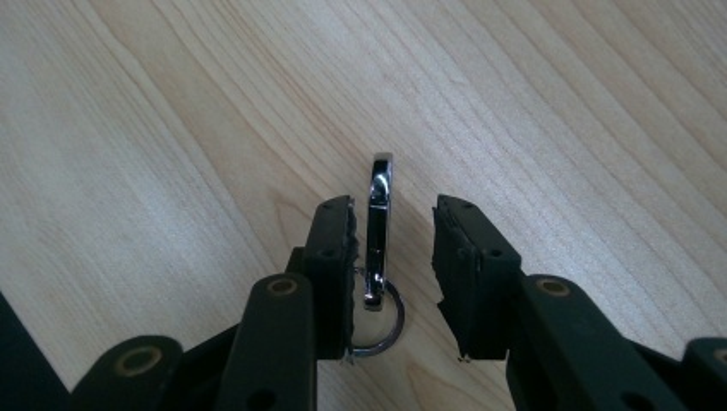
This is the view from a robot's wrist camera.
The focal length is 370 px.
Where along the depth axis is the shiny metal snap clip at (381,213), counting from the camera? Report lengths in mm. 105 millimeters
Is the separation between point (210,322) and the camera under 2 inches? no
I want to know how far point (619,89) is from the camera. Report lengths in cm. 12.4 centimeters
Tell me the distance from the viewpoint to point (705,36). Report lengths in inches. 4.9 inches
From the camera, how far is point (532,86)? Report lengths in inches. 5.0 inches
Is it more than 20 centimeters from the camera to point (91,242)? no
